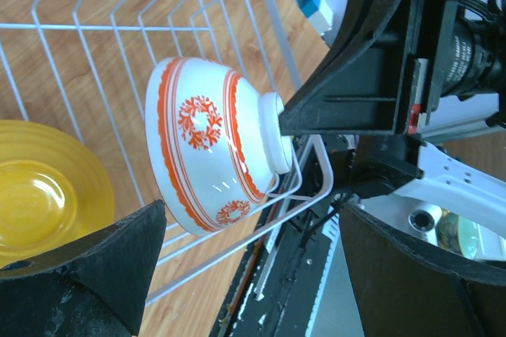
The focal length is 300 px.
Q1. How far ahead of the fingertips, along the approach axis, is the yellow bowl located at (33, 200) in millimetres?
A1. Approx. 18 millimeters

Q2. What is the distance between the camera and the red-rimmed whitish cup in millimetres?
A2. Approx. 149 millimeters

Q3. Which side of the fingers is the yellow bowl on, and how far over in millimetres?
A3. 130 millimeters left

Q4. With respect to the gripper, is the red-rimmed whitish cup located on the left or on the right?
A4. Left

